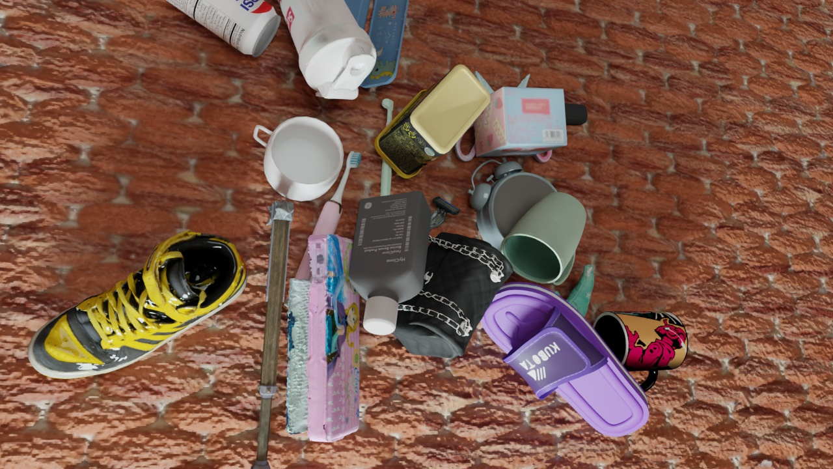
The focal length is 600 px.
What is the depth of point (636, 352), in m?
0.792
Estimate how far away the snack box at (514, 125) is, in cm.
81.5
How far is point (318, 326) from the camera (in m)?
0.665
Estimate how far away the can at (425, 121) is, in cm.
78.4
